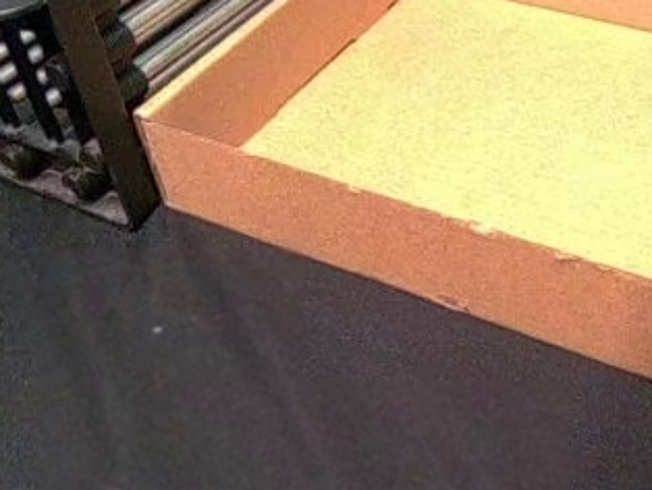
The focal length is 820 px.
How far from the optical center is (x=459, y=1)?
1.349ft

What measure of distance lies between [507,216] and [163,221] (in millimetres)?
125

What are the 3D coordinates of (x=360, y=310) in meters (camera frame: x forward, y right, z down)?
(0.265, 0.011, 0.021)

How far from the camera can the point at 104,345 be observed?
268mm

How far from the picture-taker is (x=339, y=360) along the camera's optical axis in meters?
0.251

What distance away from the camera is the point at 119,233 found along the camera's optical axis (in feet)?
1.011

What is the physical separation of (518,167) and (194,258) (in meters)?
0.124

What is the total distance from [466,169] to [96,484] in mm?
172

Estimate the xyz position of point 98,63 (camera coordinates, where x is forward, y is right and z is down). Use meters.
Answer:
(0.272, -0.069, -0.055)

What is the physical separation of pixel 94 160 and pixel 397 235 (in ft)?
0.356

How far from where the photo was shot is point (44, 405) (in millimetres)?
253

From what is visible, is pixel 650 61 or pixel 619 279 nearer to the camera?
pixel 619 279

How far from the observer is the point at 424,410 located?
0.232 metres

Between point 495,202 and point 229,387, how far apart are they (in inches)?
4.62

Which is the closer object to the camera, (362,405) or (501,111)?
(362,405)

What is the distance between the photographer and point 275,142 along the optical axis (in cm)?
33.8

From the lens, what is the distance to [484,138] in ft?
1.068

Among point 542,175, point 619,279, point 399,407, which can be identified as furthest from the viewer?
point 542,175

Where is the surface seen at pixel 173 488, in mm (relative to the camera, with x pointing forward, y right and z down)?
(224, -42, 67)

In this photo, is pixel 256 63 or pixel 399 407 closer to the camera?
pixel 399 407

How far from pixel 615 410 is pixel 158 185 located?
0.589ft

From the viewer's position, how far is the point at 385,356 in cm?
25.0

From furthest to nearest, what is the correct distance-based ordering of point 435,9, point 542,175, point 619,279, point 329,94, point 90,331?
point 435,9 → point 329,94 → point 542,175 → point 90,331 → point 619,279
